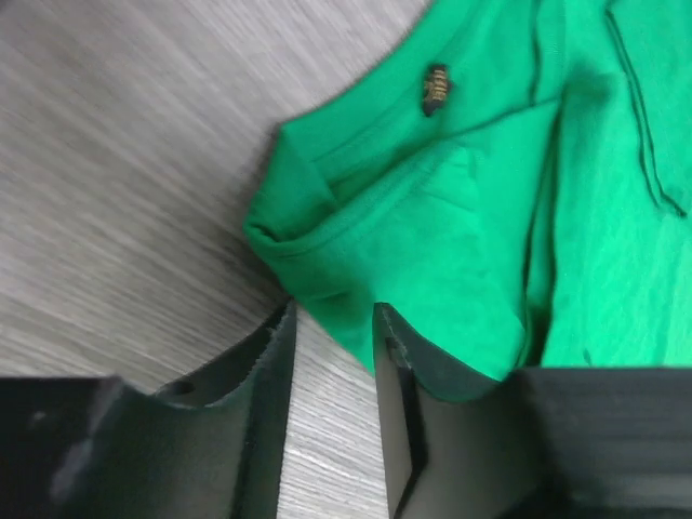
From the camera's point of view, which is nearer: the spot at pixel column 263, row 154 or the spot at pixel column 378, row 492?
=> The closer one is the spot at pixel column 263, row 154.
what depth is the spot at pixel column 83, row 164 at
In m, please.
=> 0.109 metres, roughly.
Measure how much further back the spot at pixel column 329, row 489 is relative to the spot at pixel column 93, row 143. In m, please.
=> About 0.071 metres further away.
Any idea how far the spot at pixel column 93, row 143 is from the spot at pixel column 378, row 492 (m)?
=> It's about 0.185 metres.
quick q: the spot at pixel column 599, row 280 under 0.63 metres from the cam?
=> yes
what is distance of the spot at pixel column 609, row 343 to the camera
In m, please.
=> Approximately 0.301 metres.
